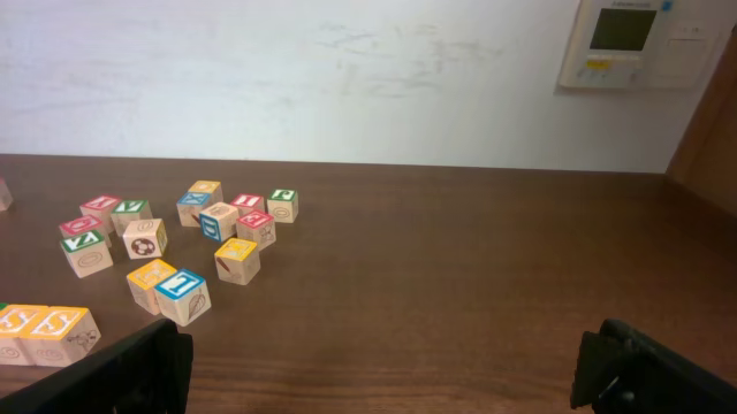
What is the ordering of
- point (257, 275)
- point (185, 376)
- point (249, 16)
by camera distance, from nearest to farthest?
point (185, 376), point (257, 275), point (249, 16)

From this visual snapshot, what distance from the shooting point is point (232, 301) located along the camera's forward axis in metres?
0.338

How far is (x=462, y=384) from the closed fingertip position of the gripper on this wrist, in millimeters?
217

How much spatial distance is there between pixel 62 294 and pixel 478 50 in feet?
1.897

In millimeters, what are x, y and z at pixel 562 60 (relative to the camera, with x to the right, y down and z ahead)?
(296, -219, 556)

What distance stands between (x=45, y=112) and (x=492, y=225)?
0.681m

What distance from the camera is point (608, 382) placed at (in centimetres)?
8.1

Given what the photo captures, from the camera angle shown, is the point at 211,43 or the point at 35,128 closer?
the point at 211,43

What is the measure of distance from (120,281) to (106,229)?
0.306ft

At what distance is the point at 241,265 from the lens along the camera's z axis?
345 millimetres

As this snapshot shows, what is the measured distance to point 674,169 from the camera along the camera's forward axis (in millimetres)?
636

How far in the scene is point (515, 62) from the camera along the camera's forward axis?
1.823ft

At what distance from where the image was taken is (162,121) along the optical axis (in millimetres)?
582

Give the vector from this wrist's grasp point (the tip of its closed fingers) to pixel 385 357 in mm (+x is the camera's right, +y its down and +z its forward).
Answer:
(16, 84, 198)

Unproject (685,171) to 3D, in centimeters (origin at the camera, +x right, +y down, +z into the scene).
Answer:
(53.3, -5.7, 61.5)

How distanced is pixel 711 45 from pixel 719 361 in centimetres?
48.7

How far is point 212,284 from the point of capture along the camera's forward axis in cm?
35.7

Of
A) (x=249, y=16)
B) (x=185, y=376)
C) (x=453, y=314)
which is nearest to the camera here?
(x=185, y=376)

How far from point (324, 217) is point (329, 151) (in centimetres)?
17.8

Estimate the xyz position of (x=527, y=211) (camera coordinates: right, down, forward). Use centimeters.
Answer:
(22.5, 0.7, 51.4)

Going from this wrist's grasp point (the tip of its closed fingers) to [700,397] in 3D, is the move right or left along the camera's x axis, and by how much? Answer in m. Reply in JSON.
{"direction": "right", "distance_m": 0.054}

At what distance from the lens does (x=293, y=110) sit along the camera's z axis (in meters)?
0.581

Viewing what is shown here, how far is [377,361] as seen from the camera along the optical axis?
0.290m

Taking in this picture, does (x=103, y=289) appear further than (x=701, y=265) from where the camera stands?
No

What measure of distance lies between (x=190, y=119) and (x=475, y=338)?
0.517 m

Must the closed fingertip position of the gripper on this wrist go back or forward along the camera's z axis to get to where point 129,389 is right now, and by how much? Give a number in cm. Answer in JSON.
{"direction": "back", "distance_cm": 2.5}

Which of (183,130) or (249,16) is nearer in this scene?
(249,16)
